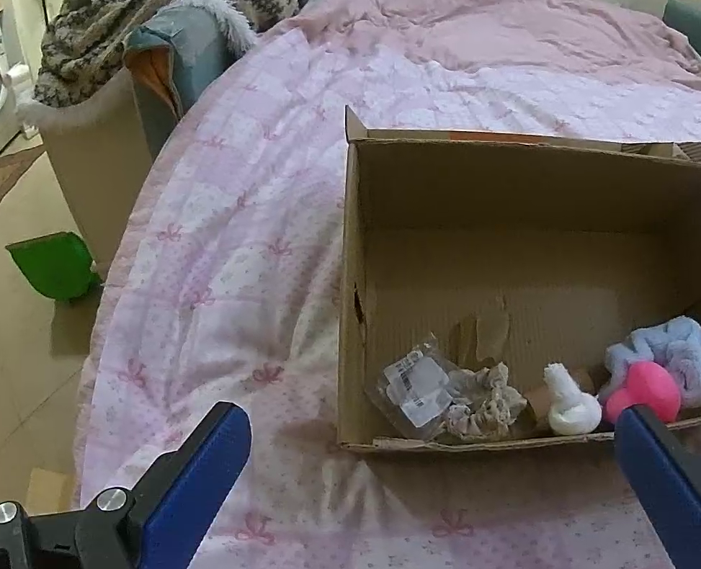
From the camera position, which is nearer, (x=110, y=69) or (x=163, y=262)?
(x=163, y=262)

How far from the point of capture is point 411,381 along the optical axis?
27.8 centimetres

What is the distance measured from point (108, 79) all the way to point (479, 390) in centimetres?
71.6

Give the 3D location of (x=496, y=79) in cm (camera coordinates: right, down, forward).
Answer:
(27.6, -41.0, 77.9)

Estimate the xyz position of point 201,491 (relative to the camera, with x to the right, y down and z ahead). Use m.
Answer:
(-0.036, 0.047, 0.090)

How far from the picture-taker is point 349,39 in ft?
2.990

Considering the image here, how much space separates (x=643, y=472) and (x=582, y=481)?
196 mm

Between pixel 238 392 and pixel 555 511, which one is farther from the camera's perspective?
pixel 238 392

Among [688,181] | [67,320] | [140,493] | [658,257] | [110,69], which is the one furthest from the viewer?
[67,320]

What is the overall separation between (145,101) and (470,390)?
512mm

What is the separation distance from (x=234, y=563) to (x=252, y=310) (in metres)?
0.197

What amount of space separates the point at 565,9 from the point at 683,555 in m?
1.498

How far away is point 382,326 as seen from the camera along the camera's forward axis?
322 mm

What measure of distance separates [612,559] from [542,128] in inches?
22.57

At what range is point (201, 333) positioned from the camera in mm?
344

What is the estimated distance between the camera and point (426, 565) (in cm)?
21.8

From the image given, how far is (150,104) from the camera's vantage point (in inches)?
19.52

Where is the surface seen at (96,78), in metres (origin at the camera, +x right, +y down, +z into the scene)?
(-0.443, -0.331, 0.600)

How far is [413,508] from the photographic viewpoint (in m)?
0.245

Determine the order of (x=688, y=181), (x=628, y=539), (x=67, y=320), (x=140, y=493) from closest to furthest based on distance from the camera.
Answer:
(x=140, y=493)
(x=628, y=539)
(x=688, y=181)
(x=67, y=320)

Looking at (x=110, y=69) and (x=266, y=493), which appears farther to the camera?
(x=110, y=69)

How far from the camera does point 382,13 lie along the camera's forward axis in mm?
1227

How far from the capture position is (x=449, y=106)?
662 millimetres
